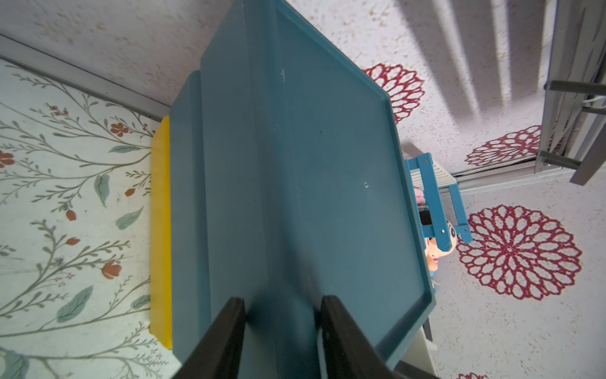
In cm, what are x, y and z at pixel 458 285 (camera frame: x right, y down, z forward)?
(48.8, 26.3, 60.3)

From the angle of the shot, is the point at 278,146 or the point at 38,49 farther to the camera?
the point at 38,49

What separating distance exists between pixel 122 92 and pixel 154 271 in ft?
0.690

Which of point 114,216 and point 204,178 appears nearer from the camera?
point 204,178

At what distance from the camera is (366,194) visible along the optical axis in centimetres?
16.0

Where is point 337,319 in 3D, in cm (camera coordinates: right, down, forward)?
(1.8, 4.5, 7.7)

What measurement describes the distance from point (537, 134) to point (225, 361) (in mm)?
660

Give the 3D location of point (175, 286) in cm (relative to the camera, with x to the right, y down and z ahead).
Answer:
(-9.1, 7.6, 17.2)

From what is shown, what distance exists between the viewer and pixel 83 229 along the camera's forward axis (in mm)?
208

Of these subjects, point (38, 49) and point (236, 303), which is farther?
point (38, 49)

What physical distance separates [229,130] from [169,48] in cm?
18.7

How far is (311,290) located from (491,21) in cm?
32.3

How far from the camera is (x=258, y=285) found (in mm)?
94

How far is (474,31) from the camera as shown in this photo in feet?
0.775

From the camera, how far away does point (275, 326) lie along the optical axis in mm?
85

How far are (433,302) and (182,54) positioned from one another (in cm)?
34.9

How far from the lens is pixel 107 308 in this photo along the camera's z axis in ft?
0.681

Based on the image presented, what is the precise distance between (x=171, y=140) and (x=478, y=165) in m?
0.728

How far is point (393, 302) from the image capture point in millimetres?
152

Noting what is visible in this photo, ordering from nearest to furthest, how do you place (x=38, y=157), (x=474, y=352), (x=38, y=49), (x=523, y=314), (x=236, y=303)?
(x=236, y=303) < (x=38, y=157) < (x=38, y=49) < (x=523, y=314) < (x=474, y=352)

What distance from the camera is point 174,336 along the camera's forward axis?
6.64 inches

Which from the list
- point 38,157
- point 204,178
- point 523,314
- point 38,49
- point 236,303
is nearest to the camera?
point 236,303

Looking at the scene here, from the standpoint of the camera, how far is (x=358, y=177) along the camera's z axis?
157 mm
